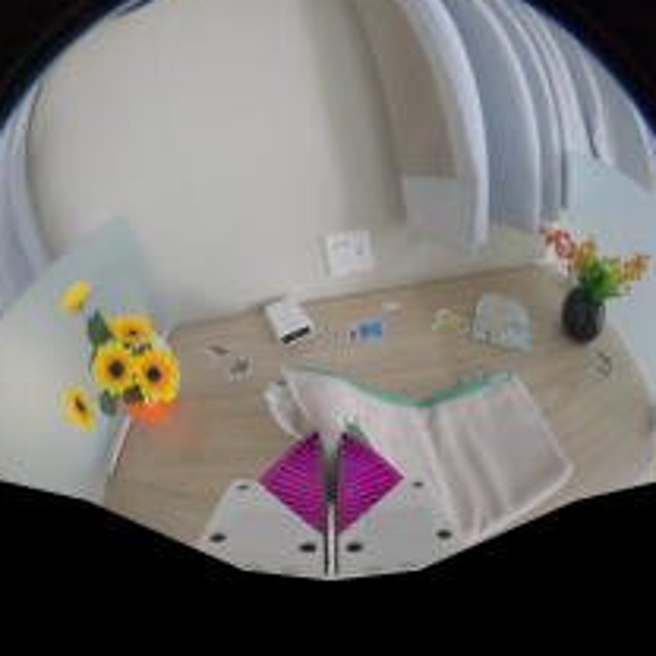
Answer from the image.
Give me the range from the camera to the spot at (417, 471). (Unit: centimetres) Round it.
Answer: Around 26 centimetres.
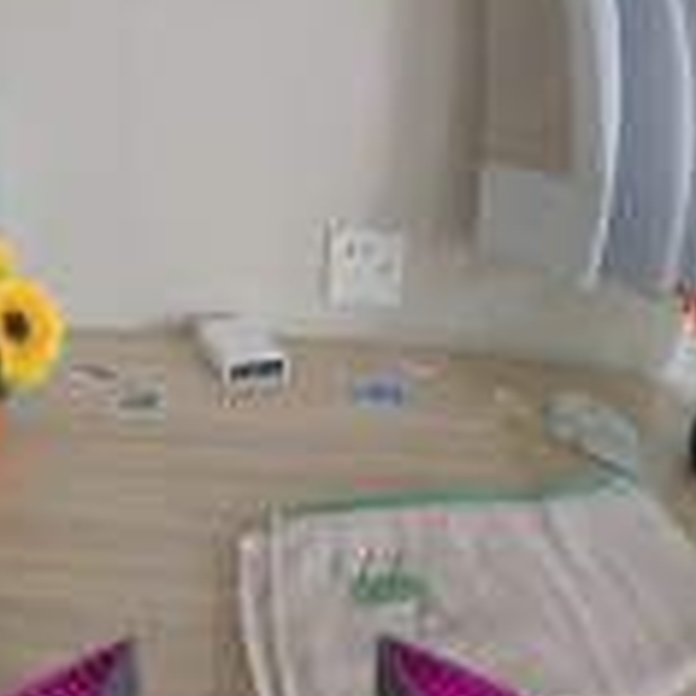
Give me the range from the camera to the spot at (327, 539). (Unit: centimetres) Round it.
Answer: Around 30 centimetres.
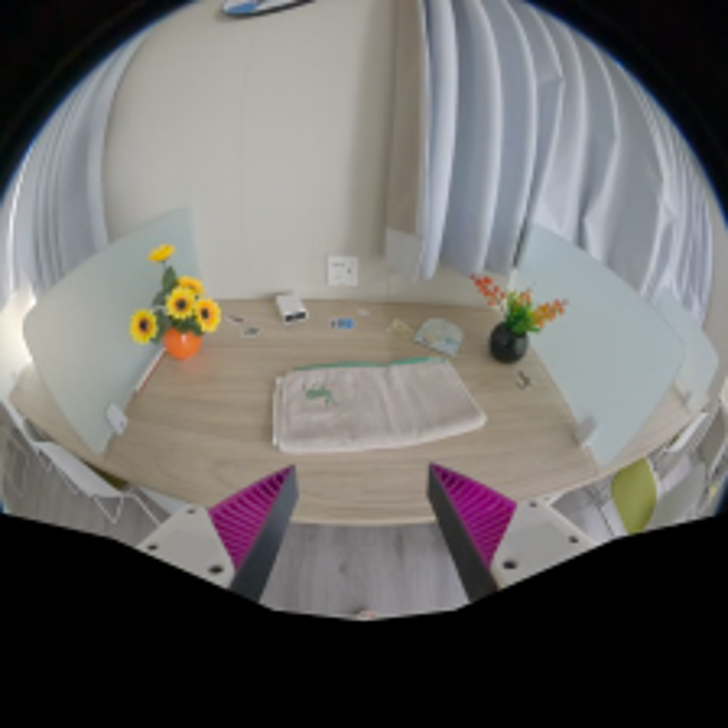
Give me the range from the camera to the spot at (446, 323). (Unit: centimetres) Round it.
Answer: Around 76 centimetres.
